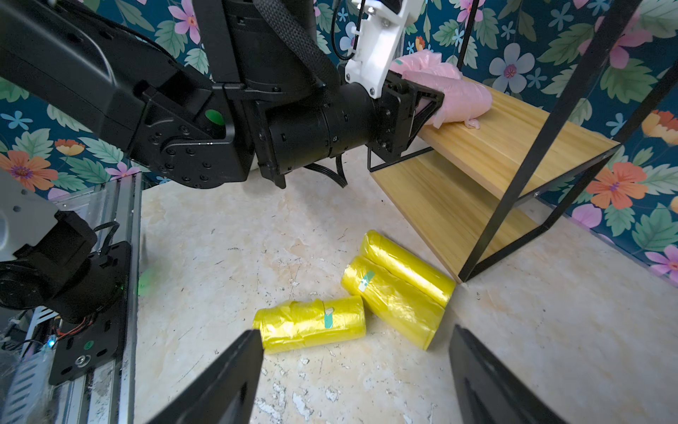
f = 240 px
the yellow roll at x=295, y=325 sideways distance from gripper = left: 6.8 cm
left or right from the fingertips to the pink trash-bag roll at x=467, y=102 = right
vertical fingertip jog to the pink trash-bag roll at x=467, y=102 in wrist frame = up: 6.2 cm
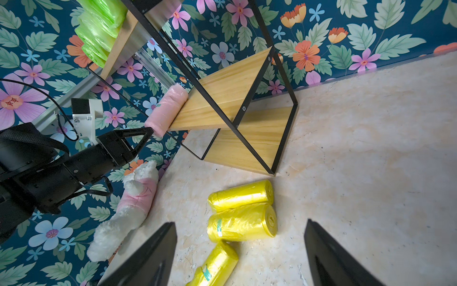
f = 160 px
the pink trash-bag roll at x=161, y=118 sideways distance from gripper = left: 18.5 cm
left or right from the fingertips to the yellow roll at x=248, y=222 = right
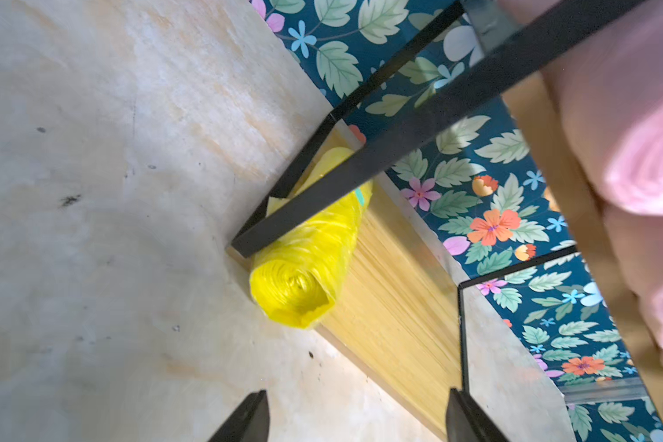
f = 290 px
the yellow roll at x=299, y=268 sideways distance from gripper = left: 3.2 cm
